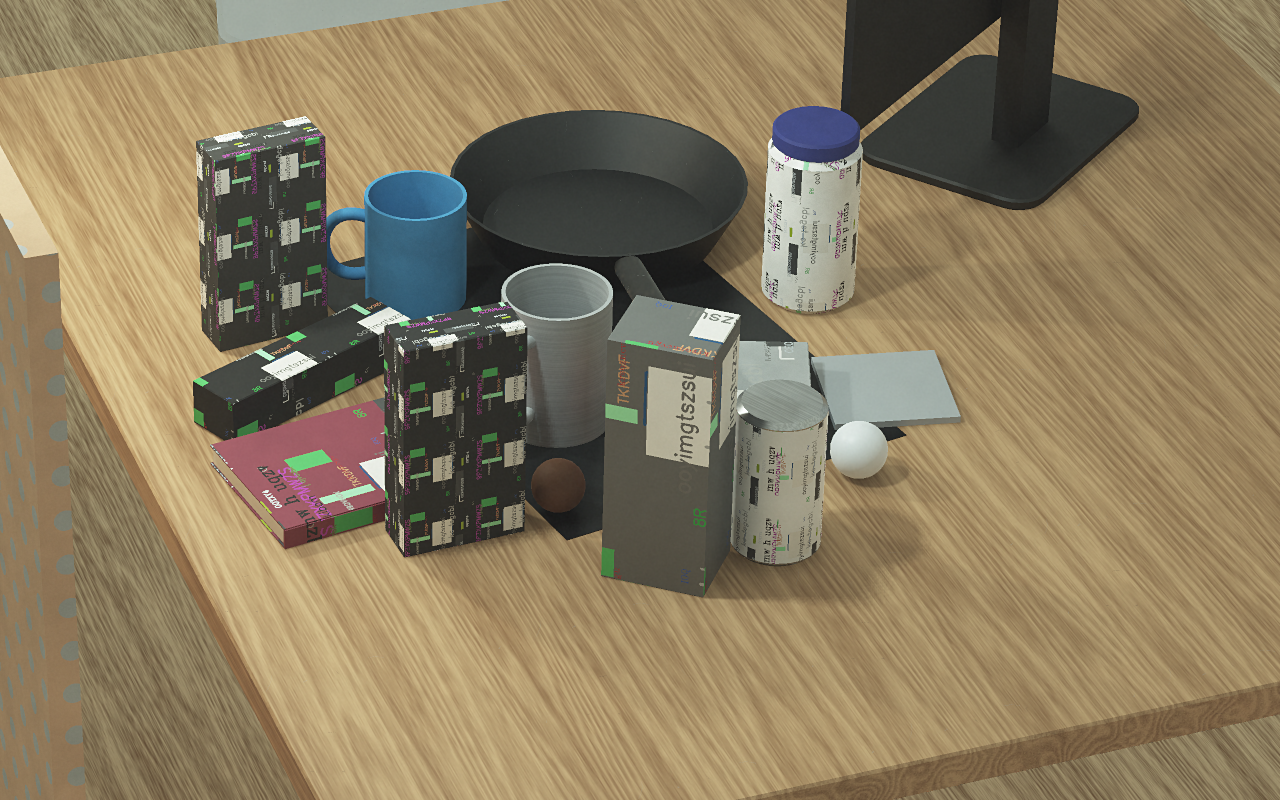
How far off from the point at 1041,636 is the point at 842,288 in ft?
1.492

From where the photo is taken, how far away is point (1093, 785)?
4.487 meters

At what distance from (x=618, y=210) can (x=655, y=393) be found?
1.817ft

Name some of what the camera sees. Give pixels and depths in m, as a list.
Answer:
- box (262, 232): 3.388 m
- can (779, 472): 3.150 m

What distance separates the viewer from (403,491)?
10.382 feet

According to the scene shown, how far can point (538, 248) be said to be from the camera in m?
3.481

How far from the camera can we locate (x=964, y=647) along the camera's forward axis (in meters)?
3.119

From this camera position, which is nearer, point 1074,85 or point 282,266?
point 282,266

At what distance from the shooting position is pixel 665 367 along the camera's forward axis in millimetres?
3071

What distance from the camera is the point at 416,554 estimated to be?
3197mm

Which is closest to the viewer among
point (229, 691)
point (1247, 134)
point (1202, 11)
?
point (1247, 134)

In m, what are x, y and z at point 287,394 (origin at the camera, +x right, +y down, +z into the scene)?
(-0.264, -0.004, 3.331)

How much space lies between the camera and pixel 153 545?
480.6cm

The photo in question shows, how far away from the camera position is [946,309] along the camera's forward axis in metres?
3.508

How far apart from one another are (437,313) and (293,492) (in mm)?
290

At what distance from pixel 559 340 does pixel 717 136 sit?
51.3 centimetres

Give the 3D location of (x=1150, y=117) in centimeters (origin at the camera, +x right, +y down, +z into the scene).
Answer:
(43.4, -24.0, 378.5)
